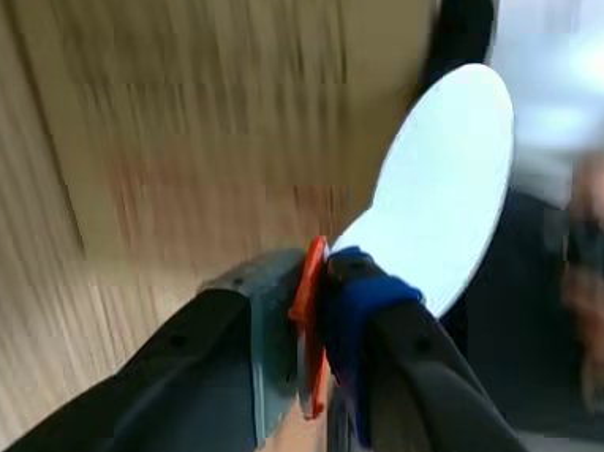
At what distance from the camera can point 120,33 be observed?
157 millimetres

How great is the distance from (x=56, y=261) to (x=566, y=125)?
9.187ft

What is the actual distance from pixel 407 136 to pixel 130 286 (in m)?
0.135

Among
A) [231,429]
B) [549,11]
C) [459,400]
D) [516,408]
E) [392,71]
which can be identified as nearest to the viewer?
[459,400]

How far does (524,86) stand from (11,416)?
2.786 meters

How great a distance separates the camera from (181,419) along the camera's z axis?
0.078m

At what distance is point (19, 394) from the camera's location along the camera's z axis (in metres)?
0.189

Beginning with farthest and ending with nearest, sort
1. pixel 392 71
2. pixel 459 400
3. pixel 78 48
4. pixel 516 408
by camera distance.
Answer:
pixel 516 408
pixel 78 48
pixel 392 71
pixel 459 400

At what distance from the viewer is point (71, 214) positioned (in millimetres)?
200

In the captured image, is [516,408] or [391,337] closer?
[391,337]

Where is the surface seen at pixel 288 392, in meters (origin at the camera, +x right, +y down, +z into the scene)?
(-0.002, 0.033, 0.122)

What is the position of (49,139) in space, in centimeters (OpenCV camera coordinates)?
(-7.1, -2.4, 18.6)

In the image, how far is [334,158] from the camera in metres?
0.158

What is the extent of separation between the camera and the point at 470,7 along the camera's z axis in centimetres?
14.3

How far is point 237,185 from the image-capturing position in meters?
0.172

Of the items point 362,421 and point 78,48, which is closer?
point 362,421

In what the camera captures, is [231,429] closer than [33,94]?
Yes

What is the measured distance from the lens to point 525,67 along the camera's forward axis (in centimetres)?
264.9

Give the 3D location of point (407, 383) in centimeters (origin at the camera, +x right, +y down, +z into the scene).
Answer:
(1.4, 2.0, 7.9)

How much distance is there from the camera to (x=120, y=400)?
0.243ft

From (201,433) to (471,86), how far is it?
0.105 m

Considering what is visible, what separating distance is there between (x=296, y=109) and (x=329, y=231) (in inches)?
1.40

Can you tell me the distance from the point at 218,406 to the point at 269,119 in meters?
0.086
